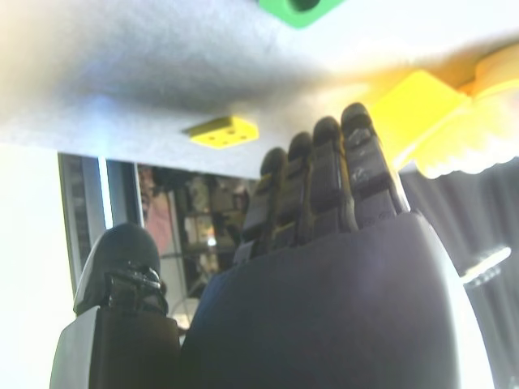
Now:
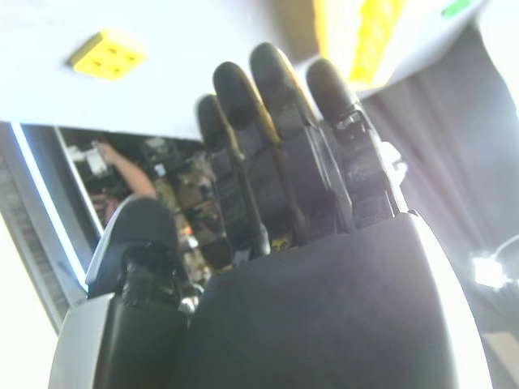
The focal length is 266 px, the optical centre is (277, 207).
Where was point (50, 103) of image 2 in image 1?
[152, 152]
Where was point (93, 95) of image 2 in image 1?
[192, 150]
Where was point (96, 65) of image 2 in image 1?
[210, 139]
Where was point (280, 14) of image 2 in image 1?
hidden
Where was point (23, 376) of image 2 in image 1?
[42, 376]
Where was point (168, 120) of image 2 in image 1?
[242, 167]
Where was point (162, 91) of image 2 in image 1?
[250, 152]
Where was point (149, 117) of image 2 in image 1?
[228, 164]
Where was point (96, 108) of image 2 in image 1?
[189, 157]
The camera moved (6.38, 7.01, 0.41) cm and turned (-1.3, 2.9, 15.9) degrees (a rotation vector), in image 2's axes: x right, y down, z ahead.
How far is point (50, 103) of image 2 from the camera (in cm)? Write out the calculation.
Same point in image 1: (152, 152)
Lens distortion: small
Without the rotation = (152, 152) rotated by (1.3, -2.9, -15.9) degrees = (123, 184)
Parallax in y = 184 - 103 = 81 px
Pixels from centre = 184 - 207 = -23 px
Depth = (focal length · move down - pixels from centre · move ahead) / parallax = (266 · 7.01 - (-23) · 0.41) / 81 = (1864.66 - (-9.43)) / 81 = 1874.09 / 81 = 23.1 cm
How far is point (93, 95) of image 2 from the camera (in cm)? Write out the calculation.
Same point in image 1: (192, 150)
Lens distortion: small
Without the rotation = (192, 150) rotated by (1.3, -2.9, -15.9) degrees = (163, 171)
Parallax in y = 171 - 95 = 76 px
Pixels from centre = 171 - 207 = -36 px
Depth = (focal length · move down - pixels from centre · move ahead) / parallax = (266 · 7.01 - (-36) · 0.41) / 76 = (1864.66 - (-14.76)) / 76 = 1879.42 / 76 = 24.7 cm
